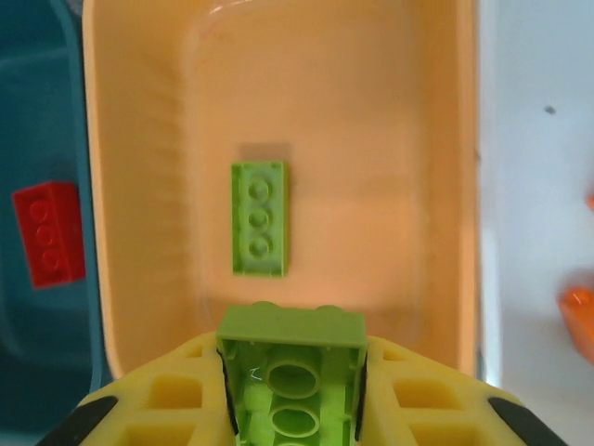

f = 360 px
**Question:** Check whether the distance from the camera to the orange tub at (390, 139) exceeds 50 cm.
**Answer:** Nope.

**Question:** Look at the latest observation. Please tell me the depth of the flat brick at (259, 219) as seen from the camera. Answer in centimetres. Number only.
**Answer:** 20.4

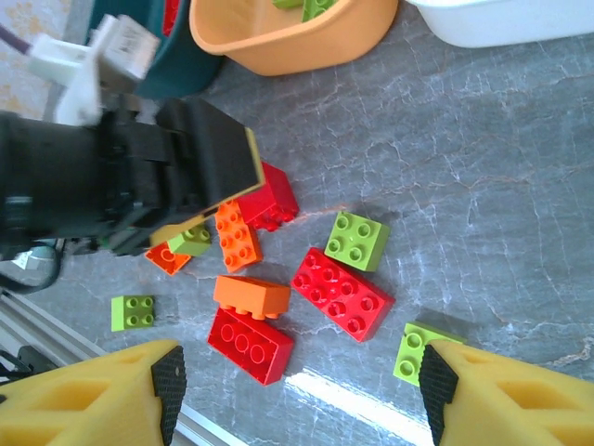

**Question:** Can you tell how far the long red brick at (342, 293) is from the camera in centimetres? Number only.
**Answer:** 22.8

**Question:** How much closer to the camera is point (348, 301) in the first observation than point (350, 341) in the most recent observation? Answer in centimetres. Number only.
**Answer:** 4.0

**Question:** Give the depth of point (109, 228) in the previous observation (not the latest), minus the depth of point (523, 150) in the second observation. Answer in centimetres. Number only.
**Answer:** -3.5

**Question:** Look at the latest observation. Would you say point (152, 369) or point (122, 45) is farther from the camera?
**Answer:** point (122, 45)

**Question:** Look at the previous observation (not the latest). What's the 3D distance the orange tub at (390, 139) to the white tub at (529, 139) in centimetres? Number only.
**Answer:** 6.7

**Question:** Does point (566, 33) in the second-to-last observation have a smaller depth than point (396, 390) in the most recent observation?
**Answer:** Yep.

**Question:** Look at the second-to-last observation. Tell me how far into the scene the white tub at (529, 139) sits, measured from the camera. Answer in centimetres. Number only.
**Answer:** 17.6

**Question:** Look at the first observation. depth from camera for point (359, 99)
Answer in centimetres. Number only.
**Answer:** 19.4

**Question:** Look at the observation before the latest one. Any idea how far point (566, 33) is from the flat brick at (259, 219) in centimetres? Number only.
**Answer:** 17.5

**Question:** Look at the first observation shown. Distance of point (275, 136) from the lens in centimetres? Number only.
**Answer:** 20.8

